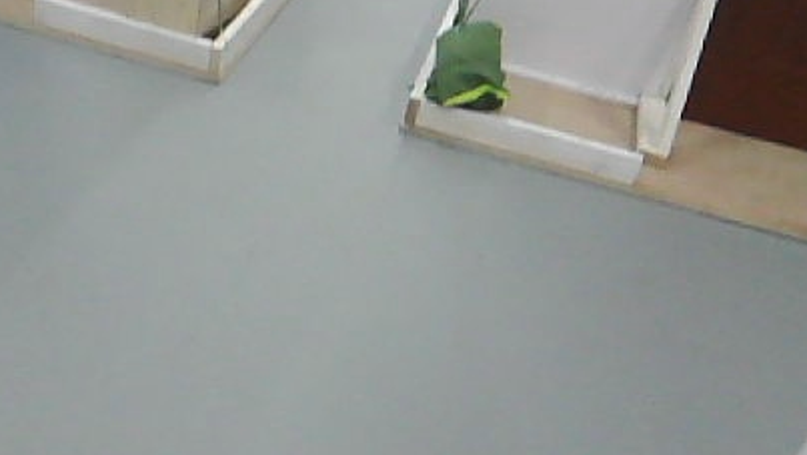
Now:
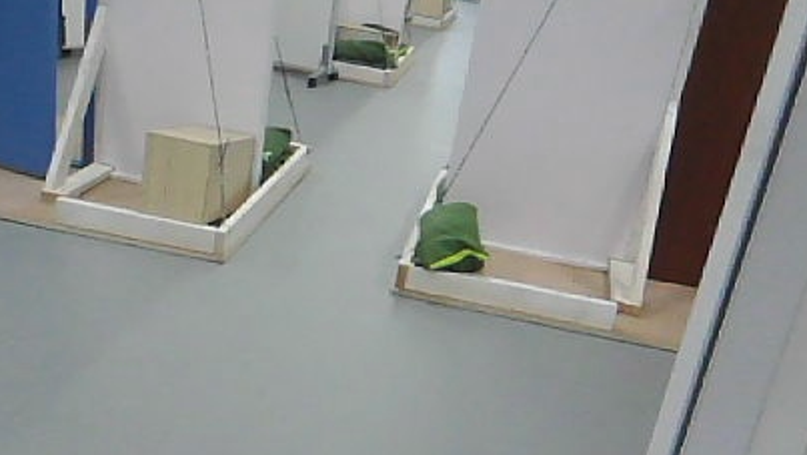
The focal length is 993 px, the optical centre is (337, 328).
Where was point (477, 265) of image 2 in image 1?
[495, 104]
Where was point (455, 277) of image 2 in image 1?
[471, 116]
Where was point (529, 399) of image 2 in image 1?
[538, 270]
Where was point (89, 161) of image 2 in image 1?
out of view
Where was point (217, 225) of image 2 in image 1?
[212, 37]
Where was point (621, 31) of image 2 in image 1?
out of view
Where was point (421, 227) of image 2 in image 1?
[438, 51]
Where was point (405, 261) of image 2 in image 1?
[417, 94]
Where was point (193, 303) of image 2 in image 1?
[182, 136]
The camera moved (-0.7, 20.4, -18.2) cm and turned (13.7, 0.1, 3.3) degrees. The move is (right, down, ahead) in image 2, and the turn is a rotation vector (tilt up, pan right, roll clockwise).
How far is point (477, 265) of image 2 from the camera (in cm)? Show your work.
Same point in image 1: (495, 104)
Lens distortion: small
Corrected for the turn = (495, 104) rotated by (-13.7, -0.1, -3.3) degrees = (483, 337)
Parallax in y = 337 − 265 = 72 px
Pixels from centre = 337 − 328 = 9 px
Depth = (focal length × move down − pixels from centre × move ahead) / parallax = (993 × 20.4 − 9 × (-18.2)) / 72 = (20257.2 − (-163.8)) / 72 = 20421 / 72 = 283.6 cm
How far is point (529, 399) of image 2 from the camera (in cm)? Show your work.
Same point in image 1: (538, 270)
Lens distortion: small
Corrected for the turn = (538, 270) rotated by (-13.7, -0.1, -3.3) degrees = (542, 498)
Parallax in y = 498 − 399 = 99 px
Pixels from centre = 498 − 328 = 170 px
Depth = (focal length × move down − pixels from centre × move ahead) / parallax = (993 × 20.4 − 170 × (-18.2)) / 99 = (20257.2 − (-3094)) / 99 = 23351.2 / 99 = 235.9 cm
